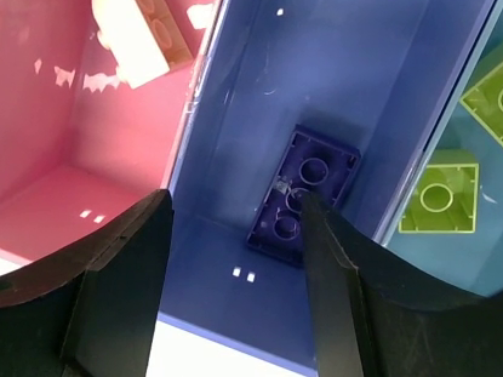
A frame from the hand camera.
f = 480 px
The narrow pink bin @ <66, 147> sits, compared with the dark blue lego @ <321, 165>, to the left in the photo.
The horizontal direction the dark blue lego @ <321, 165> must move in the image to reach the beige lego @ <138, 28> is left.
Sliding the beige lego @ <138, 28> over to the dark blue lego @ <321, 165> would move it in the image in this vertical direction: down.
